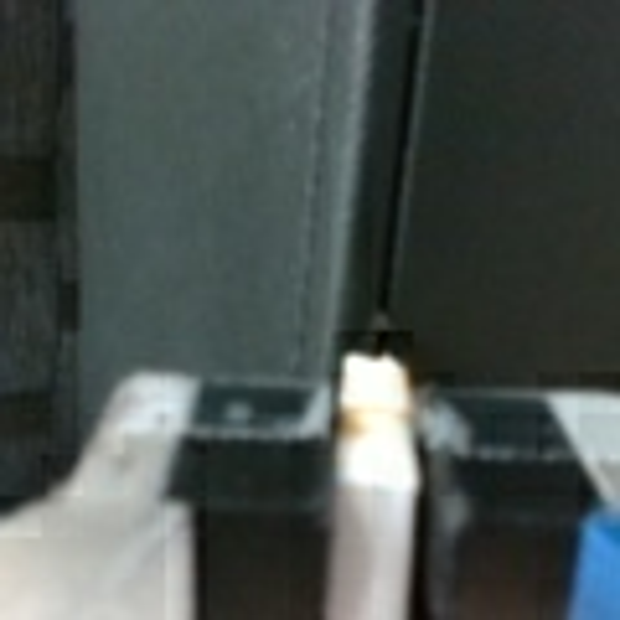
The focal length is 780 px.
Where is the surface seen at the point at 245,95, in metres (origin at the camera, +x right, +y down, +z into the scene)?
(-0.010, -0.028, 0.091)

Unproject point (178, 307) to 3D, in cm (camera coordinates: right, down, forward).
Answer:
(-2.5, -0.4, 12.3)

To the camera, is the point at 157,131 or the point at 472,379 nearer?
the point at 472,379

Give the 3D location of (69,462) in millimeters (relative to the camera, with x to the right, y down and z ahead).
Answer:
(-136, 65, 403)

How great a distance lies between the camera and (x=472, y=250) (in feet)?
0.264

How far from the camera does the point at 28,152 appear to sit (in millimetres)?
347

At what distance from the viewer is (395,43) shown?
0.070 metres

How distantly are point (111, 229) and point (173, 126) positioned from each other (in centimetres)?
5.9

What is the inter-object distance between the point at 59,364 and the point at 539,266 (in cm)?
34.2

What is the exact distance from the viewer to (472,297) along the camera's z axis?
0.082 m

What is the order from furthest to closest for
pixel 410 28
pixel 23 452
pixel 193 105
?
pixel 23 452
pixel 193 105
pixel 410 28

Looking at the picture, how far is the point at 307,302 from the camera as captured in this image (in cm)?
8.2

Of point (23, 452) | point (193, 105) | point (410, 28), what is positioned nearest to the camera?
point (410, 28)

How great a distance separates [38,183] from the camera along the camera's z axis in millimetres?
354

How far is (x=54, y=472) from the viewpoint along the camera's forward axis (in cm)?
40.6

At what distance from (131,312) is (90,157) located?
5.6cm

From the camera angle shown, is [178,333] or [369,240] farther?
[178,333]

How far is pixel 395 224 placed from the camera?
3.00 inches

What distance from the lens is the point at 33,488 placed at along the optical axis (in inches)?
15.91

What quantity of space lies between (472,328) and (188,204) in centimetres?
5.1

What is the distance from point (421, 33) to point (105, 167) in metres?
0.118

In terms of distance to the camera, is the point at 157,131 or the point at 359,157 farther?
the point at 157,131

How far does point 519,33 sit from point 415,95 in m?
0.012
